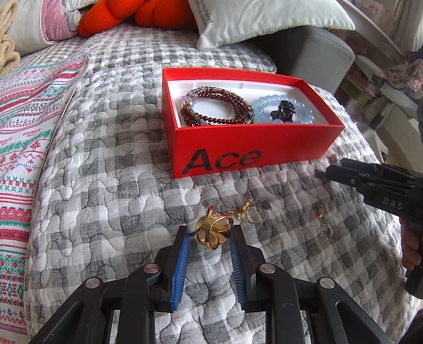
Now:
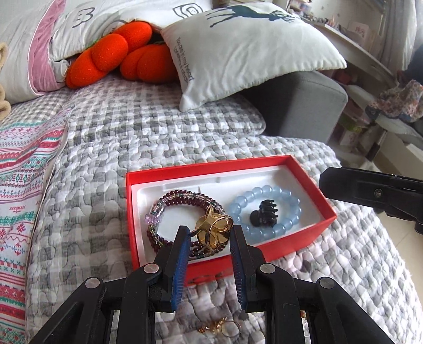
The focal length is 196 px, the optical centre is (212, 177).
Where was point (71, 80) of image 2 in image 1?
[85, 27]
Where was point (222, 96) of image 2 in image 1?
[237, 40]
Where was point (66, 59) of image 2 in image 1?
[79, 9]
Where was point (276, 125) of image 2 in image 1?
[286, 69]
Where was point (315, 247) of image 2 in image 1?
[324, 162]
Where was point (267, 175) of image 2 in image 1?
[283, 92]
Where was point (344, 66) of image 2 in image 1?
[353, 28]
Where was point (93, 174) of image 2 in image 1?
[118, 87]
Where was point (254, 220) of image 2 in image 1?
[274, 116]
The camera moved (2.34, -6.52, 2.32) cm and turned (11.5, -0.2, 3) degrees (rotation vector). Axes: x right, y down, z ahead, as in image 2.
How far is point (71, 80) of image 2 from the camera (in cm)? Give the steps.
In image 1: (85, 27)
Lens distortion: too large to triangulate
Depth: about 46.8 cm
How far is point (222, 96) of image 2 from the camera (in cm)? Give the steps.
In image 1: (237, 40)
Lens distortion: too large to triangulate
Depth: about 40.6 cm
